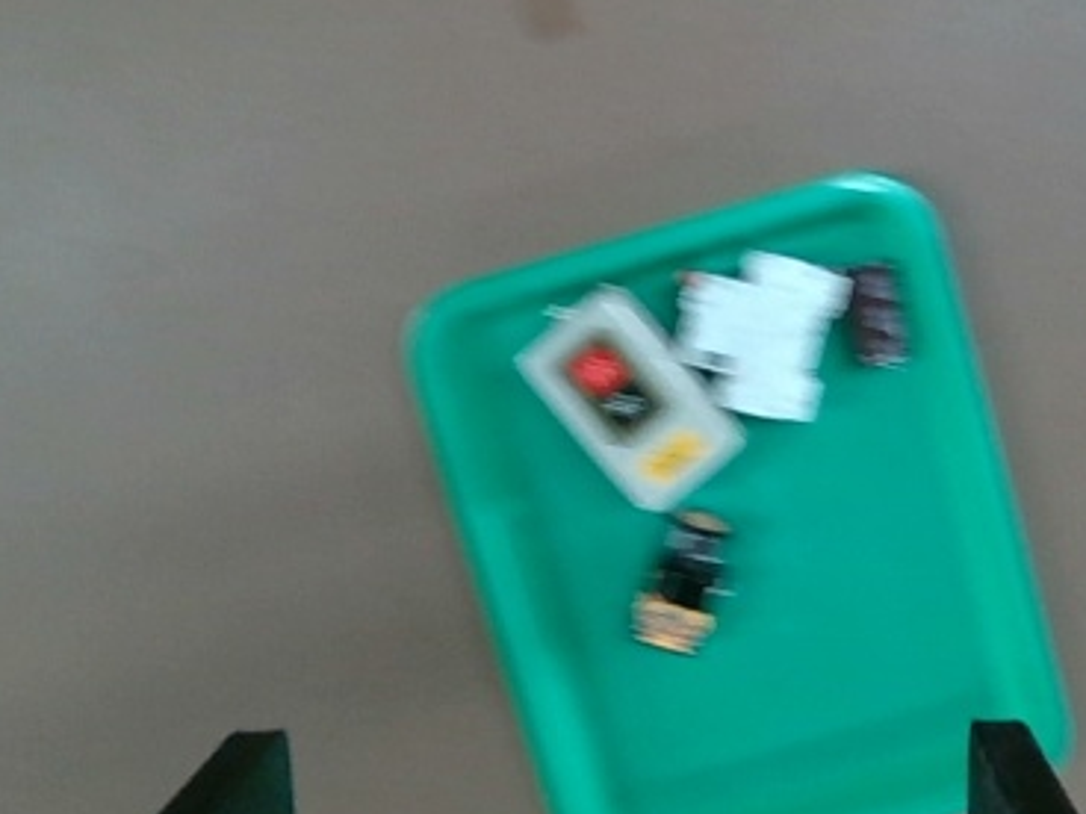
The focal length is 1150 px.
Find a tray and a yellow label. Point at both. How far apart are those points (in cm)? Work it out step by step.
Tray: at (880, 620), depth: about 59.8 cm
Yellow label: at (683, 449), depth: about 53.9 cm
Gap across the image: about 14.1 cm
Depth gap = 59.8 - 53.9 = 5.9 cm
Straight-line distance = sqrt(gap across the image^2 + depth gap^2) = sqrt(14.1^2 + 5.9^2) = 15.3 cm
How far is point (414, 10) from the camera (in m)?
0.563
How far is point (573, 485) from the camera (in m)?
0.588
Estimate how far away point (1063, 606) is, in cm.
60.0
